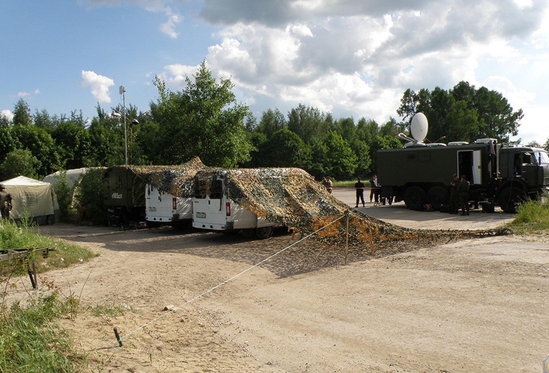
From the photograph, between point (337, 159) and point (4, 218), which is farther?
point (337, 159)

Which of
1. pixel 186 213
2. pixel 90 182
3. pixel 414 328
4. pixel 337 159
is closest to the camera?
pixel 414 328

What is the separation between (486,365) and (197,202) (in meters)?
9.94

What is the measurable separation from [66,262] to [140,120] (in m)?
66.3

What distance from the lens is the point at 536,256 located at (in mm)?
8860

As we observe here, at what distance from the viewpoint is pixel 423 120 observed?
24824 millimetres

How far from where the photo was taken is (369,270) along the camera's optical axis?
8541 millimetres

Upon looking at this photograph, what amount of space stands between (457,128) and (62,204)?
180 ft

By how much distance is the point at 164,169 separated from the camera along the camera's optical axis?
54.4 feet

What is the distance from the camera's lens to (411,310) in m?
5.97

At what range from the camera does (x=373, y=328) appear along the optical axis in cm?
536

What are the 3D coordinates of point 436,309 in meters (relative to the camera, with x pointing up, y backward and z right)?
(-1.66, -5.93, 2.18)

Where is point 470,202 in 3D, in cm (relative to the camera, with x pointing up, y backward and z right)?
(-70, -1961, 874)

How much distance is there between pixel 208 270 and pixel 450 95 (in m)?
65.2

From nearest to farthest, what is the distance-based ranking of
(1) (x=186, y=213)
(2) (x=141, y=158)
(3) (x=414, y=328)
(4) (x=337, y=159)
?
(3) (x=414, y=328) < (1) (x=186, y=213) < (2) (x=141, y=158) < (4) (x=337, y=159)

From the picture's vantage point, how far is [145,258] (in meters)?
10.4

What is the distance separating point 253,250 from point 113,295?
183 inches

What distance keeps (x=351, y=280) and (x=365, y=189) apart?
38.2 metres

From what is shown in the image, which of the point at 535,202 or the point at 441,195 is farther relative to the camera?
the point at 441,195

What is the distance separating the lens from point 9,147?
1585 inches

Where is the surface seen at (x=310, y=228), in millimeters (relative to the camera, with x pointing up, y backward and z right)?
(-1010, -10448, 848)

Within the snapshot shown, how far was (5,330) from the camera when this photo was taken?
404cm
